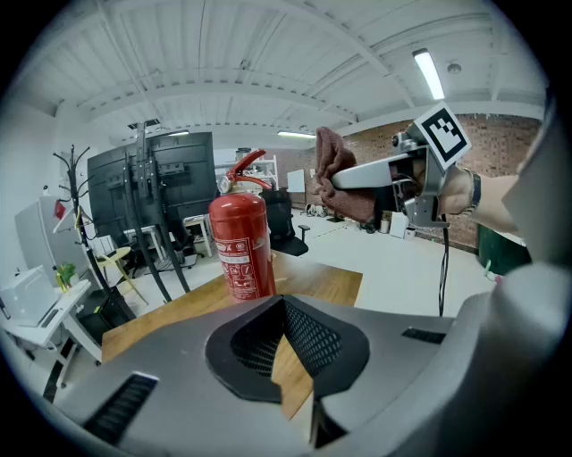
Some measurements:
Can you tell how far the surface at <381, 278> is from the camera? I'd say 143.6 cm.
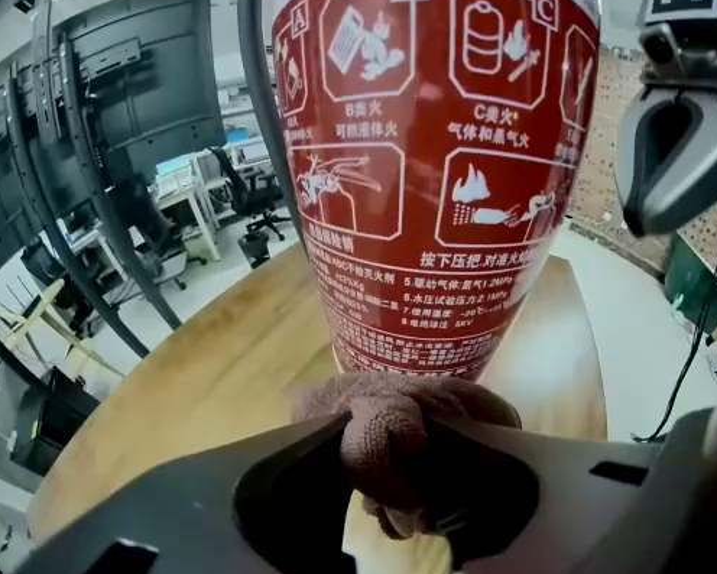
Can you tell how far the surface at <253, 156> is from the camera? I'd say 234.8 cm.
